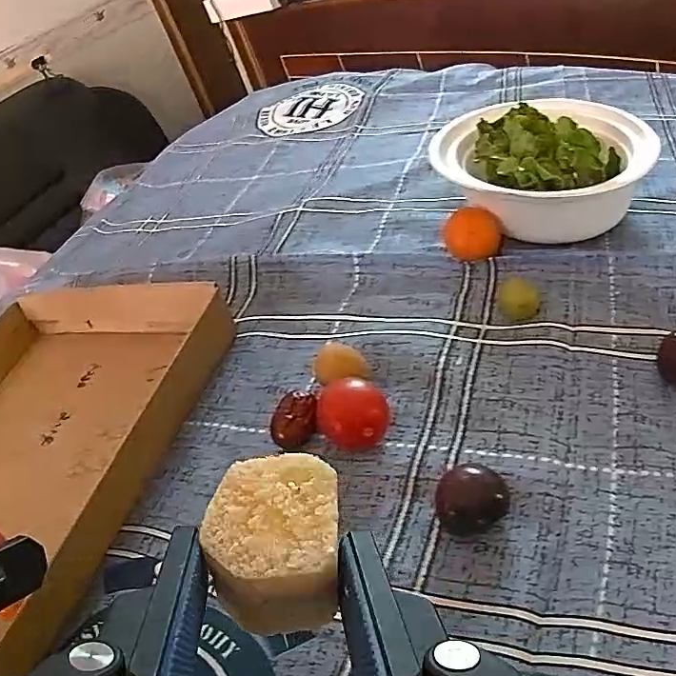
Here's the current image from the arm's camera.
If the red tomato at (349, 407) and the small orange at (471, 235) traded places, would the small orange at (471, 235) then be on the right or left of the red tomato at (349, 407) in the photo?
left
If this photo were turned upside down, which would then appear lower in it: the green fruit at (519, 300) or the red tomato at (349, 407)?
the green fruit
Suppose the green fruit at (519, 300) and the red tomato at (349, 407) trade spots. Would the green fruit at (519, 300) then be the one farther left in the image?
yes
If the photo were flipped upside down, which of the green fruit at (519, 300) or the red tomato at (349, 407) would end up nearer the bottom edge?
the green fruit
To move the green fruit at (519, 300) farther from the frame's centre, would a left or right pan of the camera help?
left
